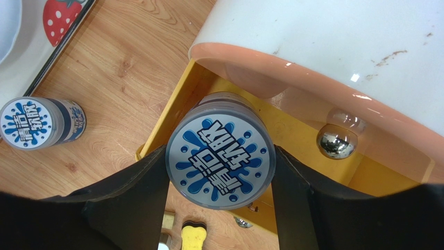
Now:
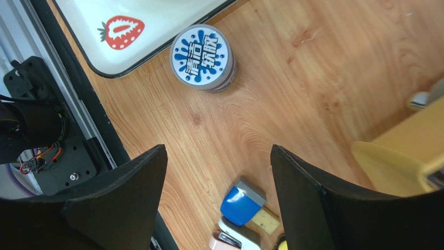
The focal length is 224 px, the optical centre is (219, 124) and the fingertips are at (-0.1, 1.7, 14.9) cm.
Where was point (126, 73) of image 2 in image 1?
out of view
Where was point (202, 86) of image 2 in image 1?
[42, 145]
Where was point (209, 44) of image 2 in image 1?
[30, 111]
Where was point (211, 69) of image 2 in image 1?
[41, 129]
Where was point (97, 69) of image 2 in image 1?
out of view
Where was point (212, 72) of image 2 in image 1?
[43, 132]
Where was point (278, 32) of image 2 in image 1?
[103, 71]
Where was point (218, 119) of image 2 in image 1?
[89, 159]
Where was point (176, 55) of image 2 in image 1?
[5, 130]
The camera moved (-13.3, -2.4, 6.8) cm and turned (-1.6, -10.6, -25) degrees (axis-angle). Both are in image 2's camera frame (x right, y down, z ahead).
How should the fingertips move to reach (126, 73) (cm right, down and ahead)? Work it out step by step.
Same point in image 1: out of view, so can't triangulate
Depth ≈ 29.7 cm
Right of the camera = (x - centre x) · depth / focal length = (126 - 219) · 29.7 / 224 = -12.3 cm
Down from the camera = (y - centre y) · depth / focal length = (73 - 124) · 29.7 / 224 = -6.8 cm
Offset = (right, down, depth) - fingertips = (-12.3, -6.8, 29.7) - (-0.1, 1.7, 14.9) = (-12.2, -8.5, 14.8) cm
Would closing now pinch that exact spot? no
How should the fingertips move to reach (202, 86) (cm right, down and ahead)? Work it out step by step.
Same point in image 1: (42, 145)
Lens distortion: small
Without the rotation = (42, 145) rotated by (1.6, 10.6, 25) degrees = (108, 77)
Disparity in x = 108 - 202 = -94 px
Pixels from centre = 108 - 219 = -111 px
Depth = (focal length · move right - pixels from centre · move ahead) / disparity = (224 · (-13.3) - (-111) · 6.8) / (-94) = (-2979.2 - (-754.8)) / (-94) = -2224.4 / (-94) = 23.7 cm
Right of the camera = (x - centre x) · depth / focal length = (202 - 219) · 23.7 / 224 = -1.8 cm
Down from the camera = (y - centre y) · depth / focal length = (86 - 124) · 23.7 / 224 = -4.0 cm
Offset = (right, down, depth) - fingertips = (-1.8, -4.0, 23.7) - (-0.1, 1.7, 14.9) = (-1.7, -5.7, 8.8) cm
Would closing now pinch that exact spot? no
